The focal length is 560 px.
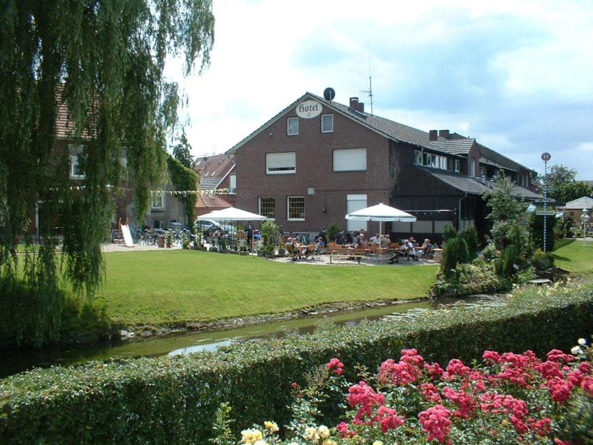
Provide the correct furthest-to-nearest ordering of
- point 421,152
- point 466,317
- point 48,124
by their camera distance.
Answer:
point 421,152 → point 48,124 → point 466,317

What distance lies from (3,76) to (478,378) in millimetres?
9563

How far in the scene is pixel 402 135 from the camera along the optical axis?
36.8m

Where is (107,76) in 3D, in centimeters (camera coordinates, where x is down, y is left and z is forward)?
(-295, 382, 1135)

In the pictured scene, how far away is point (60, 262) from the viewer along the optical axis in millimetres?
12492

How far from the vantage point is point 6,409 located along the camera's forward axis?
16.2 ft

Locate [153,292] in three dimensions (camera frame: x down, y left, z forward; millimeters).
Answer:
(2028, 4130, 16172)

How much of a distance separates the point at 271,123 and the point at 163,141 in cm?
2445

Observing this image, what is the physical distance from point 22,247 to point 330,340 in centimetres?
799

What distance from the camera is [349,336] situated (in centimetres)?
752

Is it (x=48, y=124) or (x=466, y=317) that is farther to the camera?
(x=48, y=124)

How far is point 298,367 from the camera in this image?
6.71m

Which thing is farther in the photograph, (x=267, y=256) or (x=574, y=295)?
(x=267, y=256)

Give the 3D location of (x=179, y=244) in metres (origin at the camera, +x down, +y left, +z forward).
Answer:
(1.25, 6.69, 32.19)

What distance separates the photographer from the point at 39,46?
10930mm

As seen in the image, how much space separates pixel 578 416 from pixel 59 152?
1101cm

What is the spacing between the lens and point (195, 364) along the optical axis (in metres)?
6.18

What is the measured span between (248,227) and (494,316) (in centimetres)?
2710

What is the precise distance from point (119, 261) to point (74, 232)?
950 centimetres

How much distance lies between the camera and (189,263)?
22.0m

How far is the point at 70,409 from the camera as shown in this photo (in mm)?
5234

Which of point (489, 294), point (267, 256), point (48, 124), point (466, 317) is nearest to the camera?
point (466, 317)

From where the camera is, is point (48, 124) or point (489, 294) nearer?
point (48, 124)
